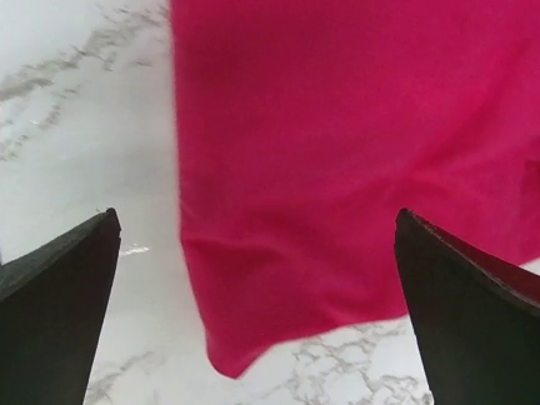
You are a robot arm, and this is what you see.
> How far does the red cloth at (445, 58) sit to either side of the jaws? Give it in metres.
right by 0.077 metres
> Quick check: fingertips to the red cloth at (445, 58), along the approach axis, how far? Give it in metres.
~0.078 metres
